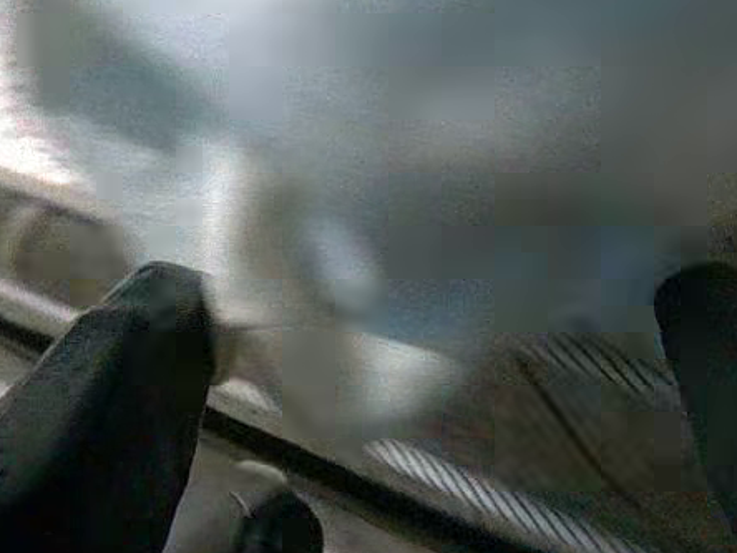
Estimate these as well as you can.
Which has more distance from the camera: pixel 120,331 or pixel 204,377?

Pixel 204,377.

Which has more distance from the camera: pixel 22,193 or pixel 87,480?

Pixel 22,193.

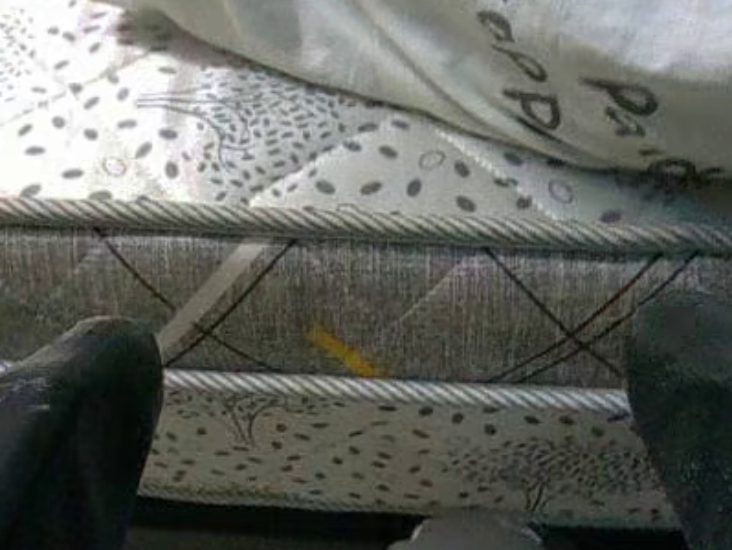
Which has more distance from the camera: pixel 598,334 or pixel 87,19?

Pixel 87,19.

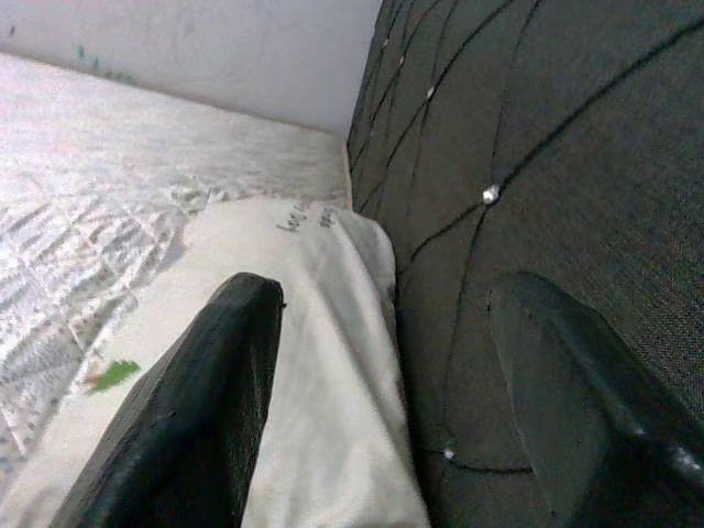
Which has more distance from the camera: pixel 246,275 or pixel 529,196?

Pixel 529,196.

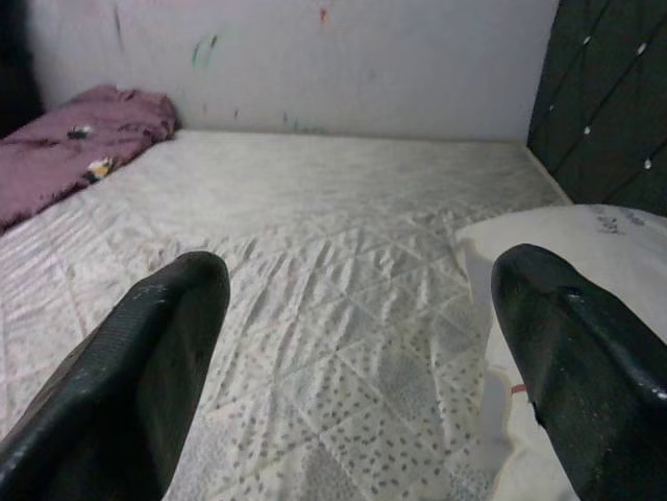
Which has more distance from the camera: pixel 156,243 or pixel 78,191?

Pixel 78,191.

